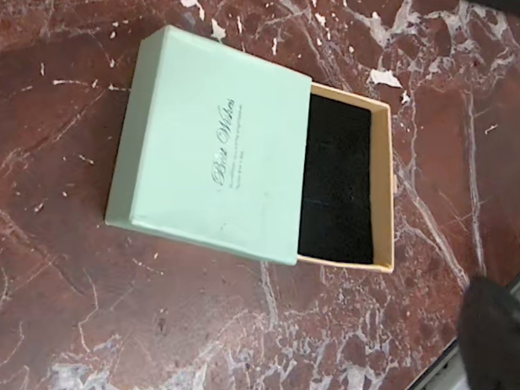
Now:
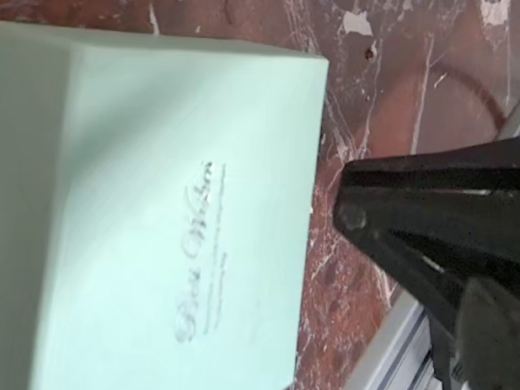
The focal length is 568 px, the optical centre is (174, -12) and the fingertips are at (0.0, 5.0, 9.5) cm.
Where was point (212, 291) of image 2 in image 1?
[235, 167]
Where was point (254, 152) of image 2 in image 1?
[260, 103]
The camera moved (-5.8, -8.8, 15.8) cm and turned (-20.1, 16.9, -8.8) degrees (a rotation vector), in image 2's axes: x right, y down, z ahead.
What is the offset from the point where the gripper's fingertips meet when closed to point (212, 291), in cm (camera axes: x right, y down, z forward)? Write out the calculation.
Match in image 1: (235, 167)
Lens distortion: small
With the camera's turn undone = (235, 167) rotated by (20.1, -16.9, 8.8) degrees = (54, -43)
Shift in y = -43 − 291 = -334 px
Pixels from centre = -43 − (-12) = -31 px
Depth = (focal length × move down − pixels from centre × move ahead) ÷ shift = (568 × (-8.8) − (-31) × 15.8) ÷ (-334) = (-4998.4 − (-489.8)) ÷ (-334) = -4508.6 ÷ (-334) = 13.5 cm
Right of the camera ≈ 0.9 cm
Down from the camera ≈ 6.7 cm
From the fingertips = (right, down, depth) − fingertips = (0.9, 6.7, 13.5) − (0.0, 5.0, 9.5) = (0.9, 1.7, 4.0) cm
Is that point where the fingertips would close? no
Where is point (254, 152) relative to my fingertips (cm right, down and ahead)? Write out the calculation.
Match in image 1: (260, 103)
Lens distortion: small
With the camera's turn undone = (260, 103) rotated by (20.1, -16.9, 8.8) degrees = (87, -100)
Shift in y = -100 − 152 = -252 px
Pixels from centre = -100 − (-12) = -88 px
Depth = (focal length × move down − pixels from centre × move ahead) ÷ shift = (568 × (-8.8) − (-88) × 15.8) ÷ (-252) = (-4998.4 − (-1390.4)) ÷ (-252) = -3608 ÷ (-252) = 14.3 cm
Right of the camera ≈ 2.0 cm
Down from the camera ≈ 3.8 cm
From the fingertips = (right, down, depth) − fingertips = (2.0, 3.8, 14.3) − (0.0, 5.0, 9.5) = (2.0, -1.2, 4.8) cm
Is that point where the fingertips would close? no
